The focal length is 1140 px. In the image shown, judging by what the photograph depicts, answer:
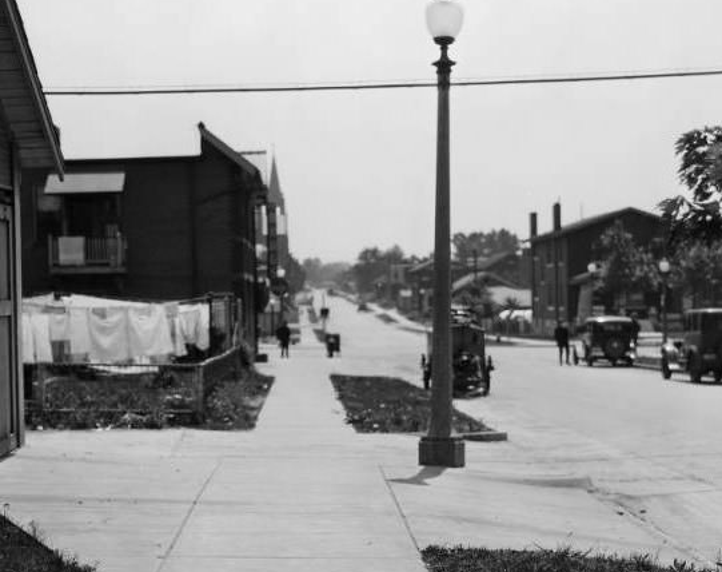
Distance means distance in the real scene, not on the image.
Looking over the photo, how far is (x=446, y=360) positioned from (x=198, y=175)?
35.3m

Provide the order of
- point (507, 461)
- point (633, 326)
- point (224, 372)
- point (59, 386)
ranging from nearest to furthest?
point (507, 461), point (59, 386), point (224, 372), point (633, 326)

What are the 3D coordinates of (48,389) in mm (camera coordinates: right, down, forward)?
(-6343, 2100, 22888)

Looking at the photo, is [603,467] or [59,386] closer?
[603,467]

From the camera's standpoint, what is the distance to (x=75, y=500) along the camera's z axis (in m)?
11.6

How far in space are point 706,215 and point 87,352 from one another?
2428 cm

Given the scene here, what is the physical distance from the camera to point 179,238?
160 feet

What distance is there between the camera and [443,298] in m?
15.3

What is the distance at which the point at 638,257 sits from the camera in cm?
8073

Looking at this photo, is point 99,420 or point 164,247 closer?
point 99,420

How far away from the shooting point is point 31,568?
762cm

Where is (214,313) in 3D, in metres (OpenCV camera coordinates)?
(-4.69, 0.88, 36.33)

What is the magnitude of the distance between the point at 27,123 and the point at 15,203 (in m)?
1.27

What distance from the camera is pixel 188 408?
65.9 feet

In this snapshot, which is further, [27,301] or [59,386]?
[27,301]

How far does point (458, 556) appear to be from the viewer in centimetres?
917

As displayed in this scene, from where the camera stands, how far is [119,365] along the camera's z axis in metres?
27.5

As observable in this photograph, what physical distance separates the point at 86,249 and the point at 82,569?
41255mm

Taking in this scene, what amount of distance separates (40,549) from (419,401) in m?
17.7

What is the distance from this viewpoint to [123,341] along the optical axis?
28.5 meters

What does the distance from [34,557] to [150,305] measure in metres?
21.8

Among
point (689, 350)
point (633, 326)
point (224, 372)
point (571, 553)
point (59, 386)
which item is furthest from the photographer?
point (633, 326)

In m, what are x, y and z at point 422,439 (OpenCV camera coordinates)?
(0.81, 2.02, 15.03)
